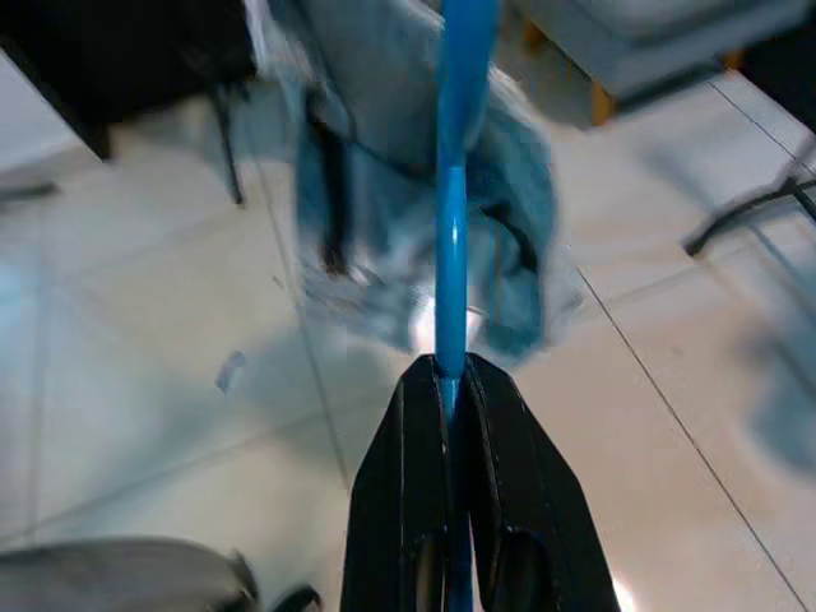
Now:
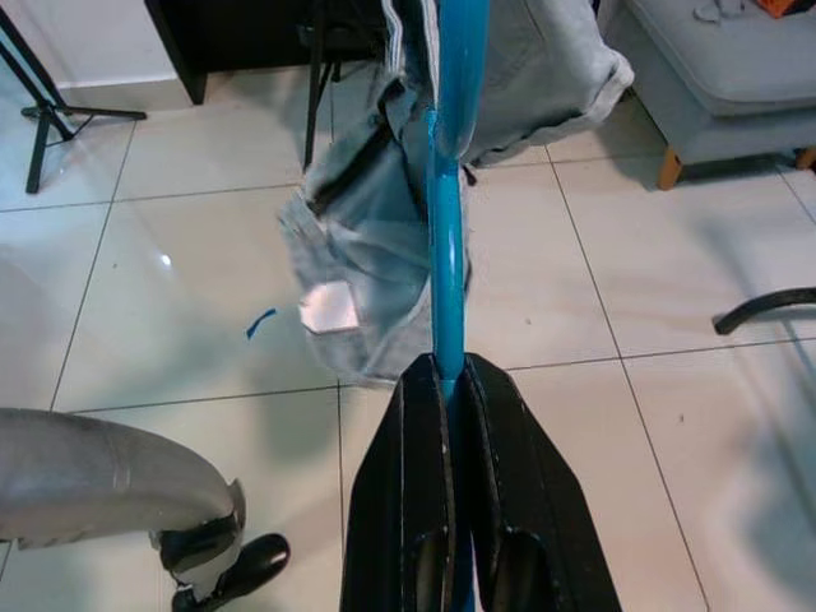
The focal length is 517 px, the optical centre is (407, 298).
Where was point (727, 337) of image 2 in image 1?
[698, 256]
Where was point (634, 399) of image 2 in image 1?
[626, 343]
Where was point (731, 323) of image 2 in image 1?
[698, 241]
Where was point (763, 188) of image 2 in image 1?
[694, 99]
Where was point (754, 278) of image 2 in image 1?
[710, 191]
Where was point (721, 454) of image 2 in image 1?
[723, 374]
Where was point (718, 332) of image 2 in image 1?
[689, 254]
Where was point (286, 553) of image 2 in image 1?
[316, 603]
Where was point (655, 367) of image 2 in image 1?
[639, 305]
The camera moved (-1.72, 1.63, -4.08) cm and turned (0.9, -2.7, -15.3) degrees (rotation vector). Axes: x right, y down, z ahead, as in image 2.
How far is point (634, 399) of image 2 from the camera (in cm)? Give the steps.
In image 1: (626, 343)
Lens distortion: small
Without the rotation = (626, 343) rotated by (-0.9, 2.7, 15.3) degrees = (634, 413)
Shift in y = 413 - 399 = 14 px
Pixels from centre = 413 - 298 = 115 px
Depth = (focal length * move down - pixels from centre * move ahead) / shift = (517 * 1.63 - 115 * (-4.08)) / 14 = (842.71 - (-469.2)) / 14 = 1311.91 / 14 = 93.7 cm
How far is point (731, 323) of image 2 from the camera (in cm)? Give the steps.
In image 1: (698, 241)
Lens distortion: small
Without the rotation = (698, 241) rotated by (-0.9, 2.7, 15.3) degrees = (734, 332)
Shift in y = 332 - 323 = 9 px, too small to triangulate
Depth ≈ 95.7 cm
